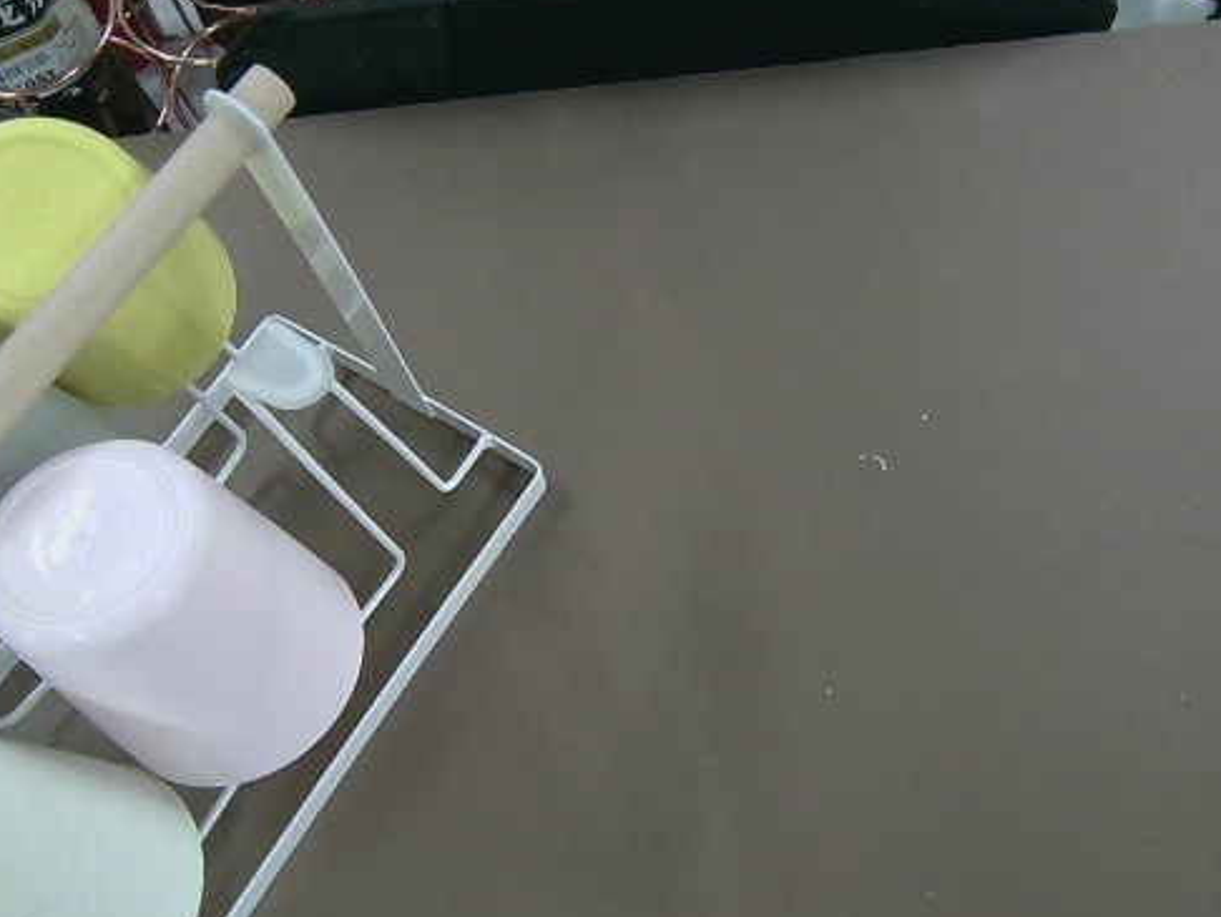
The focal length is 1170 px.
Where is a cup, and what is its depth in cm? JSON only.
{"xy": [177, 616], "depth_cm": 27.0}
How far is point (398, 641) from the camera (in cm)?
42.4
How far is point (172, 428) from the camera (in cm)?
45.2
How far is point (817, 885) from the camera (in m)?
0.393
